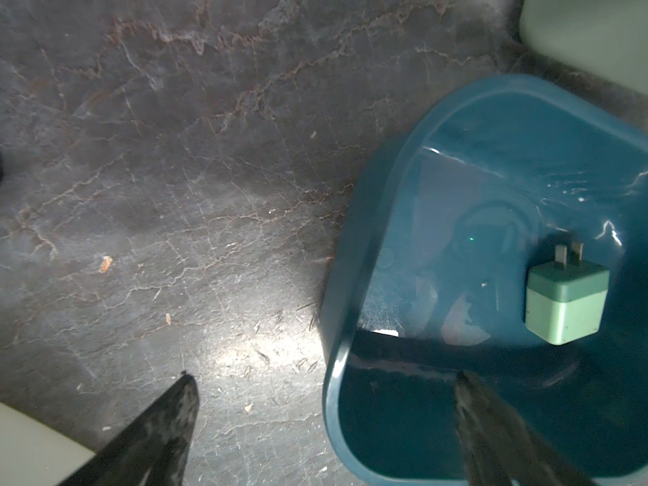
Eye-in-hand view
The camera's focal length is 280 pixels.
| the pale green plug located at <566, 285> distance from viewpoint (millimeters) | 176 |
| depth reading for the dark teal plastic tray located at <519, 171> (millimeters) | 171 |
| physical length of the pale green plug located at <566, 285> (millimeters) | 67 |
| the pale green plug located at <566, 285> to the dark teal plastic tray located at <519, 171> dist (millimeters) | 74 |
